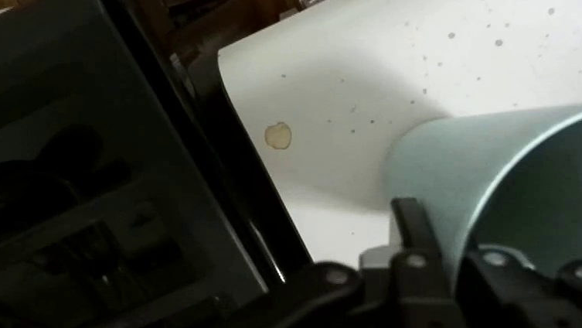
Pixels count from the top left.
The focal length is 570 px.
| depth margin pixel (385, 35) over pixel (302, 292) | 124 mm |
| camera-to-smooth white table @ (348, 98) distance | 246 mm |
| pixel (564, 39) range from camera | 241 mm |
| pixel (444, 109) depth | 249 mm |
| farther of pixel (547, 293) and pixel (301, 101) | Pixel (301, 101) |
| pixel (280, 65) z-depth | 241 mm |
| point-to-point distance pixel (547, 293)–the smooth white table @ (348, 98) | 149 mm |
